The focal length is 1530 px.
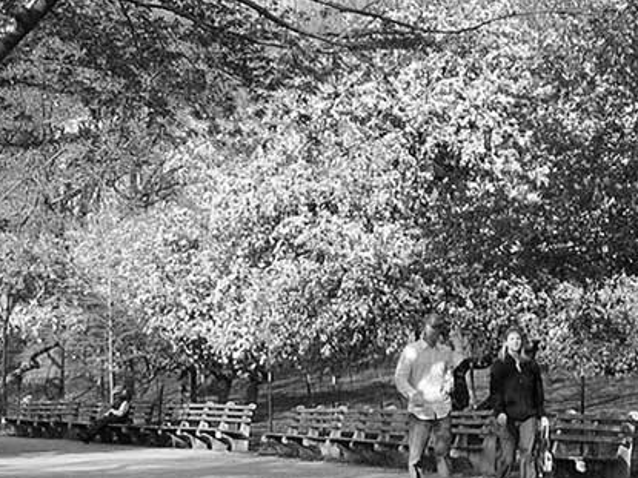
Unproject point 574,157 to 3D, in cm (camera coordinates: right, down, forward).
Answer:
(284, -91, 1709)

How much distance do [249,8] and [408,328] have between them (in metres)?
18.9

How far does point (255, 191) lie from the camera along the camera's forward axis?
32.5m

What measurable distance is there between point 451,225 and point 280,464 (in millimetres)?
5254

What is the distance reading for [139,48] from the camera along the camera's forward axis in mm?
12795

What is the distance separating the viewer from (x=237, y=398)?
47.1 metres

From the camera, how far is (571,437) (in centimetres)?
1630

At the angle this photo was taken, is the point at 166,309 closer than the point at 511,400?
No

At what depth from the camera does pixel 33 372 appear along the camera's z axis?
5988cm

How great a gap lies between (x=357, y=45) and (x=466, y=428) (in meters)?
9.09

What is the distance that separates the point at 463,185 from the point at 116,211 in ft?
67.6

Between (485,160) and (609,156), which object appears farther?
(485,160)

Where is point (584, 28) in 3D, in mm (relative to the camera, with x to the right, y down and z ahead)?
(3232, -2563, 18627)

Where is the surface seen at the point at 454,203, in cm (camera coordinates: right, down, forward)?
(185, -49, 2094)

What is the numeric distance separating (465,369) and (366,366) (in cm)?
1675

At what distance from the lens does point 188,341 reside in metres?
37.8

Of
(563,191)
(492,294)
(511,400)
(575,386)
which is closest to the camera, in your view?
(511,400)

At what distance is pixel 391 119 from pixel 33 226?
1886 cm

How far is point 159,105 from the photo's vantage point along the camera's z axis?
13.0 m

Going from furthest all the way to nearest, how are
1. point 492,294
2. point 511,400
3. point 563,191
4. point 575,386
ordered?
point 575,386 > point 492,294 > point 563,191 > point 511,400

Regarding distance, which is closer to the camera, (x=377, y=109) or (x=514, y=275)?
(x=514, y=275)

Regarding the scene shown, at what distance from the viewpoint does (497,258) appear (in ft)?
58.2

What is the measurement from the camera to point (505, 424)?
14364 millimetres
